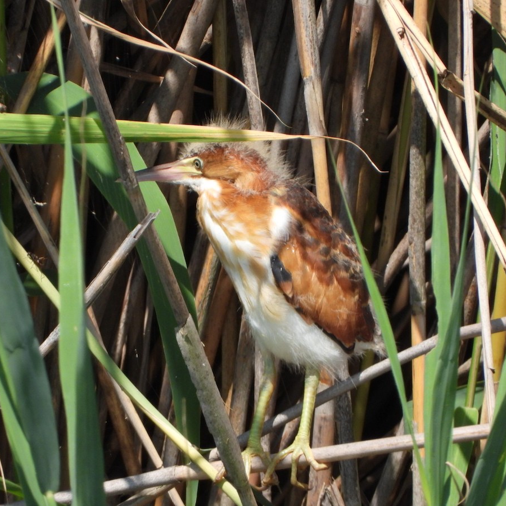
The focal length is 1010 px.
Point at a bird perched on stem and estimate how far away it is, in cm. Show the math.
Pixel: (280, 271)
Edge pixels: (223, 125), (323, 465)
Apparent size = sqrt((323 - 223)**2 + (465 - 125)**2) = 354 px
True size ~ 23.0 cm
Depth = focal length * true size / apparent size = 1010 * 23.0 / 354 = 65.6 cm
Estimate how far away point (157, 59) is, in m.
0.697
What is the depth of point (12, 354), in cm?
41.4
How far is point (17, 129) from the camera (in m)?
0.521
